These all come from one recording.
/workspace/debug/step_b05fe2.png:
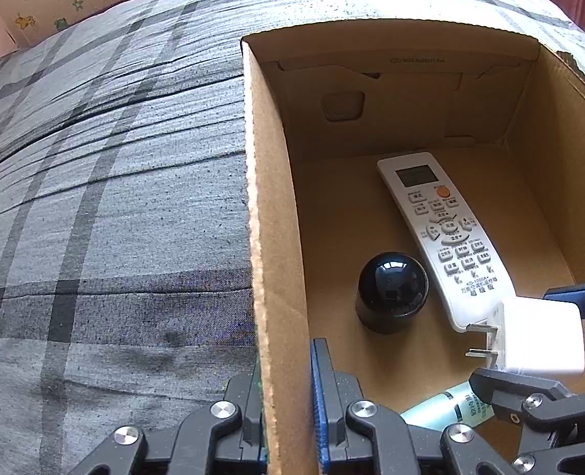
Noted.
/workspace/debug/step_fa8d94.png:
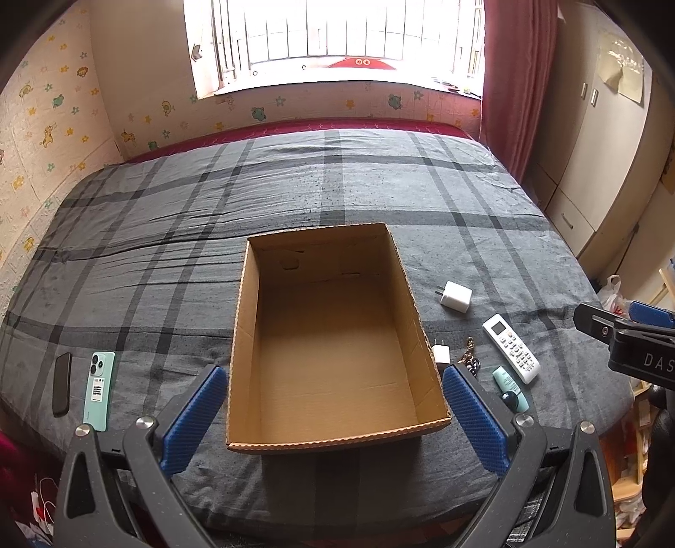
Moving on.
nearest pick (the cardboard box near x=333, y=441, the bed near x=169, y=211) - the cardboard box
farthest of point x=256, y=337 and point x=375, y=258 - point x=375, y=258
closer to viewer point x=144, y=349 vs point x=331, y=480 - point x=331, y=480
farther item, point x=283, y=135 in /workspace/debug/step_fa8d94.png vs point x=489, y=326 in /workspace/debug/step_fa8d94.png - point x=283, y=135 in /workspace/debug/step_fa8d94.png
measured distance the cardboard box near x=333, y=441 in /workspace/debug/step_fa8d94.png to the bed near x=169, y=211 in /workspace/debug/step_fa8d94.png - 74 cm
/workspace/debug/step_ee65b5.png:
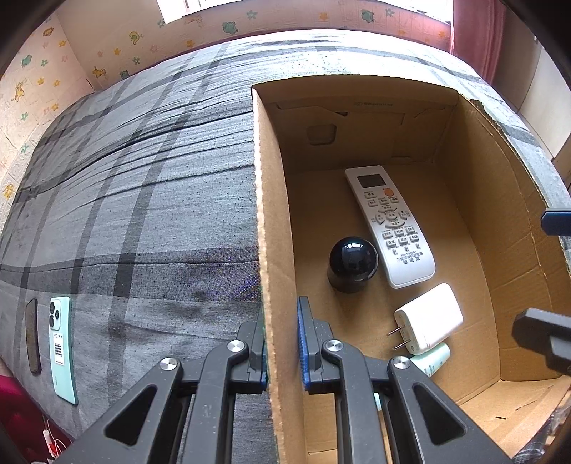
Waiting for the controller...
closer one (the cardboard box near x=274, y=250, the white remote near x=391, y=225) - the cardboard box
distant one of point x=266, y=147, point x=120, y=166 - point x=120, y=166
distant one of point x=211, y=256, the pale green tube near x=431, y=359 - point x=211, y=256
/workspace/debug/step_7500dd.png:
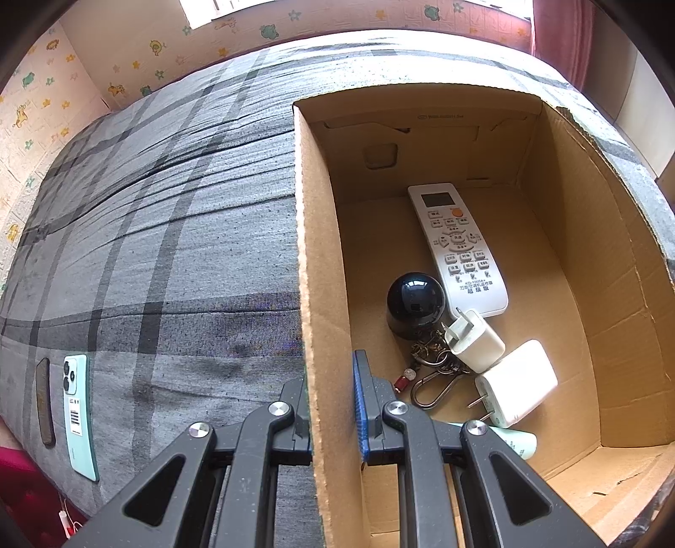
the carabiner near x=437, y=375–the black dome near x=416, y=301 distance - 6 cm
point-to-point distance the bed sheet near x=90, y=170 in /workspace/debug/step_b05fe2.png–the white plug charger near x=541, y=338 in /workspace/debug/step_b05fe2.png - 39 cm
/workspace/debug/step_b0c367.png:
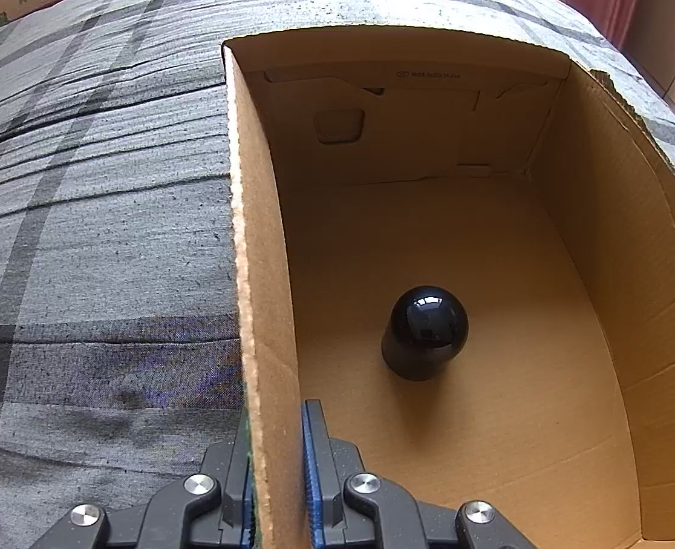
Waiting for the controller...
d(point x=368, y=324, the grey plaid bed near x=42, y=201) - 27 cm
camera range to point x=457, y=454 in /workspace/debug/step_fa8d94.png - 27 cm
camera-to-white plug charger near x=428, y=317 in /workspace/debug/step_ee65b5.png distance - 13 cm
